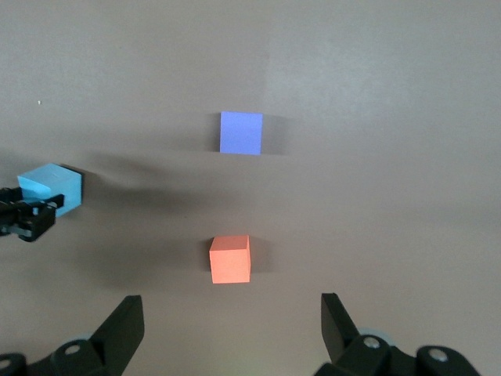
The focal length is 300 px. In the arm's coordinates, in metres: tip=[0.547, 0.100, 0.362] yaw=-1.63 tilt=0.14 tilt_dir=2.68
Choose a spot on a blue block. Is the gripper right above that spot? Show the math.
Blue block: at (240, 127)
Where the gripper would land: (255, 172)
Error right in the picture ≈ -0.018 m
Error up in the picture ≈ 0.078 m
Picture right, in the arm's axes = (cos(yaw), sin(yaw)) = (cos(-1.63), sin(-1.63)) = (-0.059, -0.998)
Picture up, in the arm's axes = (-sin(yaw), cos(yaw)) = (0.998, -0.059)
Move = error right · picture right + error up · picture up = -0.018 · (-0.059, -0.998) + 0.078 · (0.998, -0.059) = (0.079, 0.013) m
New position = tip + move = (0.547, 0.100) + (0.079, 0.013) = (0.626, 0.113) m
Length of the move = √(0.079² + 0.013²) = 0.080 m
Lined up (within 0.02 m)? 0.080 ≥ 0.02, so no
